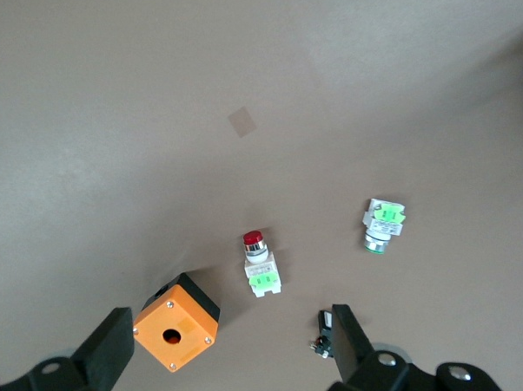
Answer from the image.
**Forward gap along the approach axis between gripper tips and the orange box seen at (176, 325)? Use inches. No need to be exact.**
The orange box seen at (176, 325) is 9 inches ahead.

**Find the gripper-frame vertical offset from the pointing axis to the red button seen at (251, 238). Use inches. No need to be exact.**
The up/down move of the end effector in its own frame that lines it up with the red button seen at (251, 238) is 1 inch down.

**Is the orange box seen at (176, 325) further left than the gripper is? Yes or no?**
Yes

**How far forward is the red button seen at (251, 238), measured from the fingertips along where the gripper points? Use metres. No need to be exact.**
0.24 metres or so.

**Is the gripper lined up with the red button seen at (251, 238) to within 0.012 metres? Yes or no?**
No

